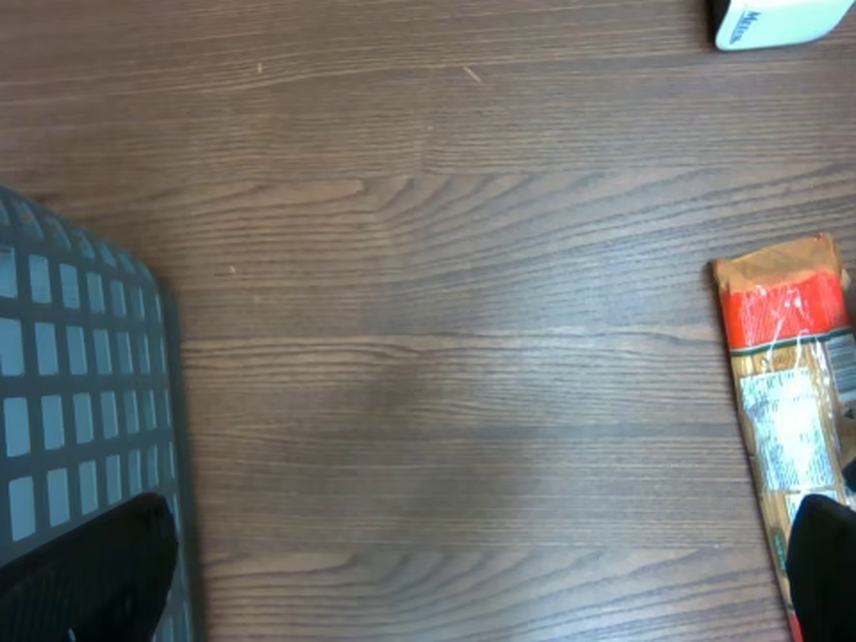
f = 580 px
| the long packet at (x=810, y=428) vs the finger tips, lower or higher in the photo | higher |
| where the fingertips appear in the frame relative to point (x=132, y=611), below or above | above |
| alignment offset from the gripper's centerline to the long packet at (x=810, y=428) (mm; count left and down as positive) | -234, 168 |
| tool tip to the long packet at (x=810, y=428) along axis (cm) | 25.5 |
